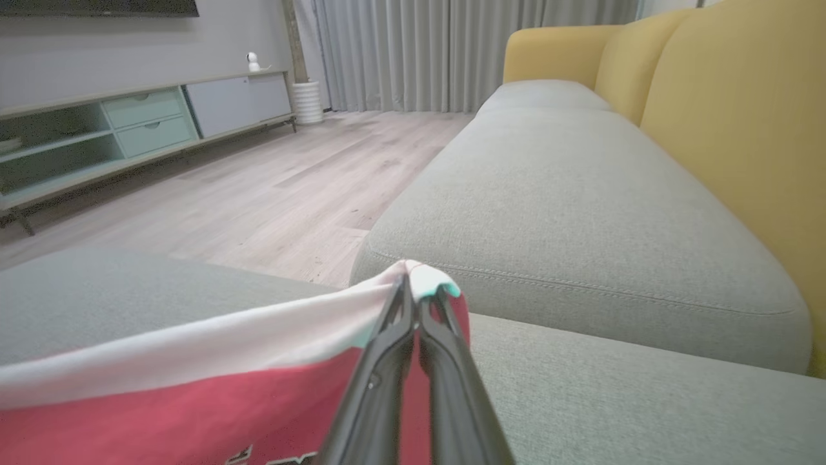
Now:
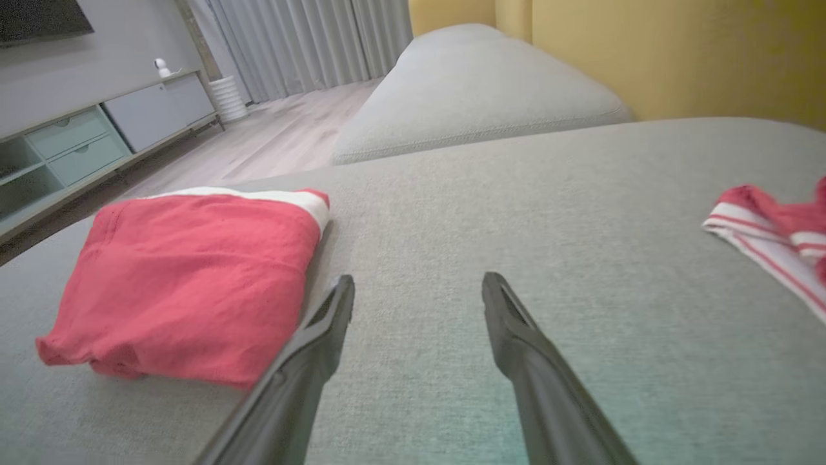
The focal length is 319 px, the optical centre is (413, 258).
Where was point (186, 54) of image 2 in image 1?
[279, 53]
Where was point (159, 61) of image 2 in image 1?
[251, 55]
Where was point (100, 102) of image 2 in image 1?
[183, 84]
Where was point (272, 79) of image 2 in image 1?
[355, 91]
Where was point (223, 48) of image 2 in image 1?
[317, 53]
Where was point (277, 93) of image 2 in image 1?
[355, 105]
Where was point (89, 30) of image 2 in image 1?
[195, 13]
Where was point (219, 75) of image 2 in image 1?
[306, 78]
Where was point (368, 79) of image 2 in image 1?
[446, 111]
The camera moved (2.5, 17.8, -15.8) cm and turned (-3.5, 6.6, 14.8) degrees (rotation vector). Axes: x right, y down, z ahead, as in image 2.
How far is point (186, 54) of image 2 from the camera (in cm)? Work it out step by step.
Same point in image 1: (279, 53)
Lens distortion: too large to triangulate
Estimated depth ≈ 266.5 cm
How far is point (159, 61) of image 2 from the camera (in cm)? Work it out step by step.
Same point in image 1: (251, 55)
Lens distortion: too large to triangulate
Estimated depth ≈ 229.1 cm
